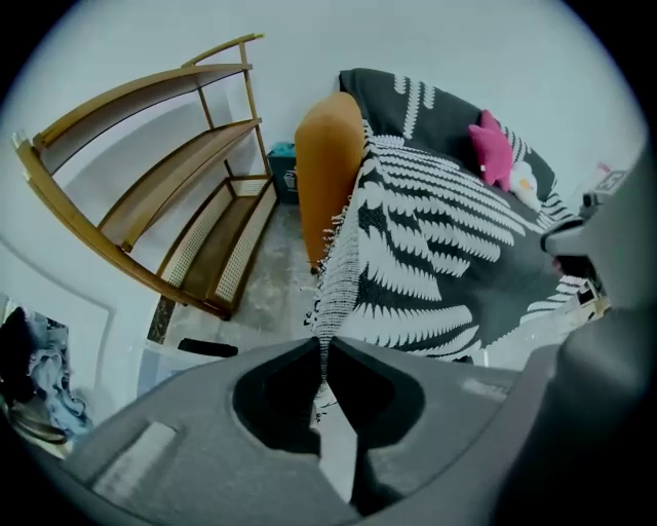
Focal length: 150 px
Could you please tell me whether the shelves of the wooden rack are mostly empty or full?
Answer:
Mostly empty.
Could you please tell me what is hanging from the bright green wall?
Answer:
The wall is actually whitish, not bright green.
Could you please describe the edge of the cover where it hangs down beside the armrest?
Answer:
The edge of the cover has a fringe of small tassels.
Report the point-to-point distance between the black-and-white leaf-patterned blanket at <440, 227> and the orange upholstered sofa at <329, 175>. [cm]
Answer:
26.2
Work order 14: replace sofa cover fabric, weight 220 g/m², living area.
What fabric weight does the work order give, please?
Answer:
220 g/m².
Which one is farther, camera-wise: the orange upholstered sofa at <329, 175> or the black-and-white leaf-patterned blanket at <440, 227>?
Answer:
black-and-white leaf-patterned blanket
